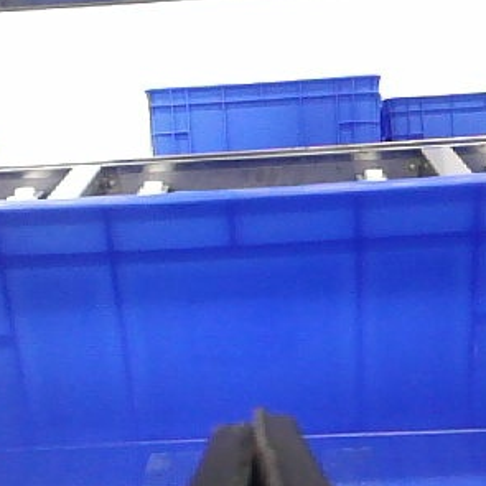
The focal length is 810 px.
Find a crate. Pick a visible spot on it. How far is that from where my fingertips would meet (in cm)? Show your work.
Where the fingertips would meet: at (259, 482), depth ~ 11.7 cm
Crate: at (318, 112), depth ~ 150.7 cm
Ahead = object depth - fingertip depth = 150.7 - 11.7 = 139.0 cm
Right of the fingertips ~ 14.5 cm
Down from the fingertips ~ -30.4 cm
Distance = sqrt(ahead**2 + right**2 + down**2) = sqrt(139.0**2 + 14.5**2 + (-30.4)**2) = 143.0 cm
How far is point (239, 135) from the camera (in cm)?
152.8
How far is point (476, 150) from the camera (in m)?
1.111
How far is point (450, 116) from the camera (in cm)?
182.0
